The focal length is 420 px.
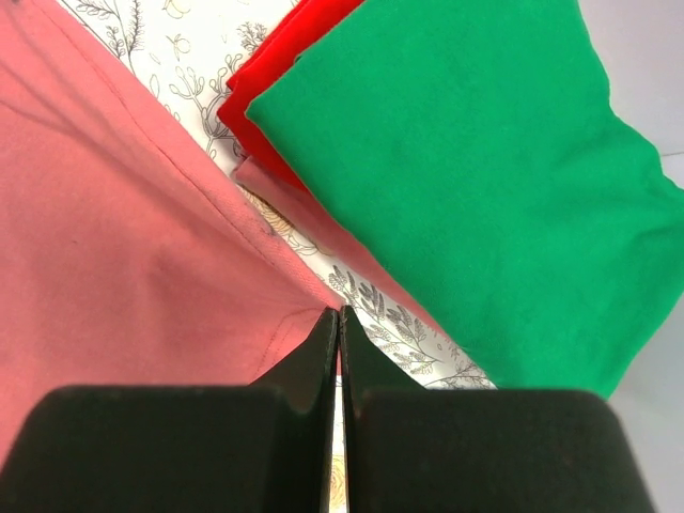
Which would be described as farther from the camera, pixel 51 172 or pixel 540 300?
pixel 540 300

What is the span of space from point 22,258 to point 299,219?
12.8 centimetres

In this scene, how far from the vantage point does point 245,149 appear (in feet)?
0.653

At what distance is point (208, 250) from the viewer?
7.89 inches

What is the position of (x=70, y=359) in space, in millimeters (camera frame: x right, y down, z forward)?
(-127, 46, 194)

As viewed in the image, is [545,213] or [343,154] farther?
[545,213]

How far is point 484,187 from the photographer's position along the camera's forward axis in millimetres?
193

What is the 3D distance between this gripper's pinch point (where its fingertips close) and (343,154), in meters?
0.069

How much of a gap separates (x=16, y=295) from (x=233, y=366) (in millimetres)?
102

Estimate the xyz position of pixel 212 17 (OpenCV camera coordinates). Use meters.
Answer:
(-0.067, -0.125, 0.213)

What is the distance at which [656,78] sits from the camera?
0.342 m

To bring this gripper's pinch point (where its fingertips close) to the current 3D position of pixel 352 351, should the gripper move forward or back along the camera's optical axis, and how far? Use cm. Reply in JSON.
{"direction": "back", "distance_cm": 4.9}

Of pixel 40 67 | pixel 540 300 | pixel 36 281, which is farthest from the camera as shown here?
pixel 540 300

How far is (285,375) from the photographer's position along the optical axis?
8.5cm

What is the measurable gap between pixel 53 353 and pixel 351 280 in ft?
0.521

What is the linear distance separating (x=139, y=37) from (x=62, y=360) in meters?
0.157

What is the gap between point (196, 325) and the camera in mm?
209

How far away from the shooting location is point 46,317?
0.619ft

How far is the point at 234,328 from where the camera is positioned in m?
0.214

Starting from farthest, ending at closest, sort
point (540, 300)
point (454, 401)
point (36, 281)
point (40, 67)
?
point (540, 300) > point (36, 281) > point (40, 67) > point (454, 401)

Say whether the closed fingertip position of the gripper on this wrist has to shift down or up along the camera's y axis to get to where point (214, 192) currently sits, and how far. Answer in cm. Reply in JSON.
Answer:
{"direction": "up", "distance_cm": 4.8}

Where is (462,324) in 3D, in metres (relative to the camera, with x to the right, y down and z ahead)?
(0.059, 0.031, 0.207)

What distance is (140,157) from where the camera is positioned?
178 mm

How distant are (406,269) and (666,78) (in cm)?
31.4

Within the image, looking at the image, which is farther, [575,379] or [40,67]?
[575,379]

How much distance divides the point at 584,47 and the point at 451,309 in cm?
17.0

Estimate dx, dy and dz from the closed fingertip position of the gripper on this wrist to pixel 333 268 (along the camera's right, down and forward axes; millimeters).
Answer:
(-4, -15, 108)
